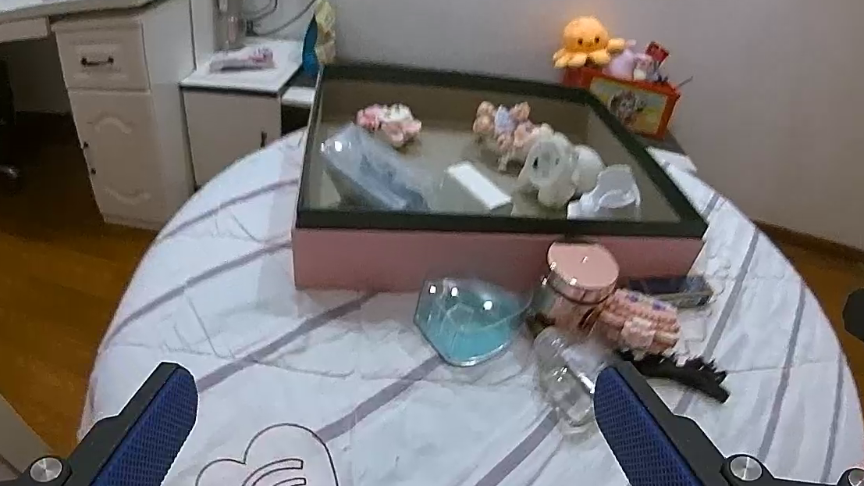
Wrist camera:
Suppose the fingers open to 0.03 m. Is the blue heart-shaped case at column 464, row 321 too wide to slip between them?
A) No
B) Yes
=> B) Yes
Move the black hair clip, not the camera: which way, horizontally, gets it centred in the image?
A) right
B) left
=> B) left
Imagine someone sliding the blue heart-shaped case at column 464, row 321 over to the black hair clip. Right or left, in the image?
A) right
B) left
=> A) right
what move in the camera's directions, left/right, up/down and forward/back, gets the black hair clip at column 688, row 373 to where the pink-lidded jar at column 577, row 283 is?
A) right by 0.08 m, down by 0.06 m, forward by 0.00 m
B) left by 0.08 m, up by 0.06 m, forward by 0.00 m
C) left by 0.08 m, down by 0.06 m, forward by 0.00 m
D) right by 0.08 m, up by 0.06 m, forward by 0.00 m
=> B) left by 0.08 m, up by 0.06 m, forward by 0.00 m
